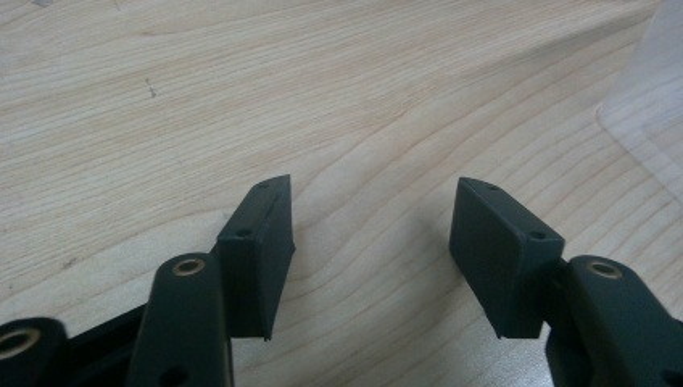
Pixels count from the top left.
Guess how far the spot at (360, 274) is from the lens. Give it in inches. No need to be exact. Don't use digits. four inches
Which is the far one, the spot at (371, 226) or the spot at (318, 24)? the spot at (318, 24)
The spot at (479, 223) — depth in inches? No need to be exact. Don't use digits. three inches
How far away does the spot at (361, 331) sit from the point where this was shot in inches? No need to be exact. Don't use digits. four inches
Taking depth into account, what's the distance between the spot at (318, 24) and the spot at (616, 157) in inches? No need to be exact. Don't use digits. five inches
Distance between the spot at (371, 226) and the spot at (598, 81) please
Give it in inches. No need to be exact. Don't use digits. five inches
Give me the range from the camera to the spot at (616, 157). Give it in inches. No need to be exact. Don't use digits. five inches
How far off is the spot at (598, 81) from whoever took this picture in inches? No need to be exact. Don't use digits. six inches
